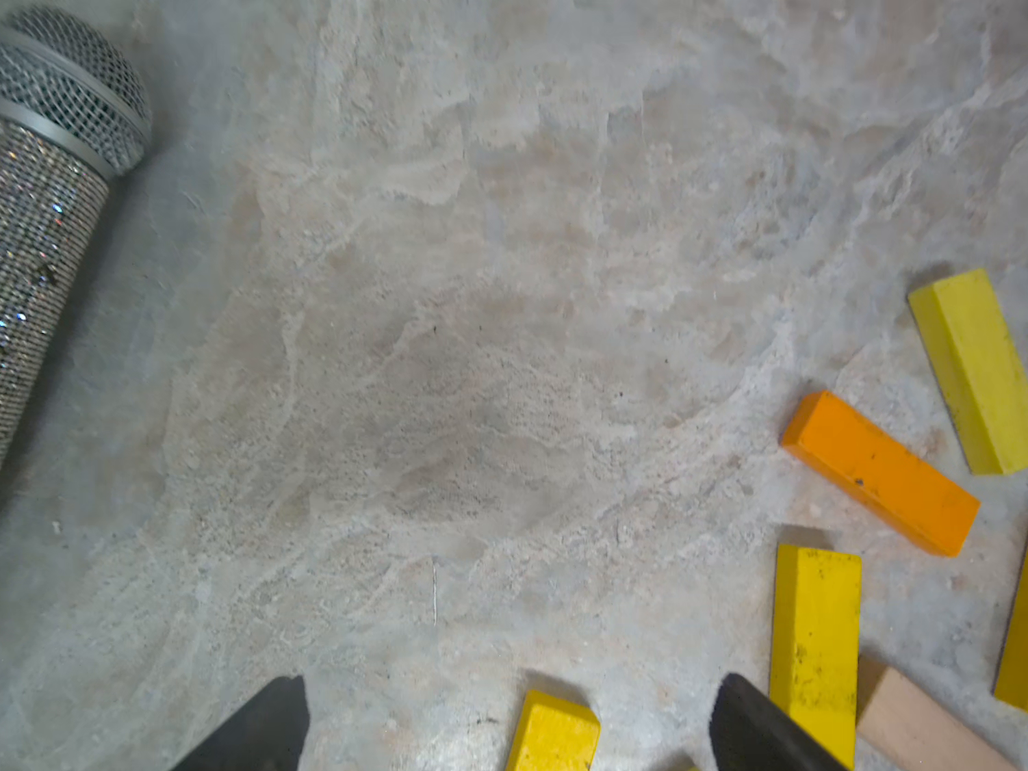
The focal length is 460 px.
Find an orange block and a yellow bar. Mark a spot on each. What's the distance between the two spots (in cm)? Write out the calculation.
Orange block: pixel (834, 440), depth ~ 20.0 cm
Yellow bar: pixel (816, 600), depth ~ 19.1 cm
Difference in the image plane ~ 6.4 cm
Depth difference = 20.0 - 19.1 = 0.9 cm
Total distance = sqrt(difference in the image plane**2 + depth difference**2) = sqrt(6.4**2 + 0.9**2) = 6.5 cm
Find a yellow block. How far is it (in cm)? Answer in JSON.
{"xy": [957, 309], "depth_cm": 21.3}
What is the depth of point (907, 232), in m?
0.229
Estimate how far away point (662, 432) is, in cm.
20.7
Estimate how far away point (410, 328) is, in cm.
20.3
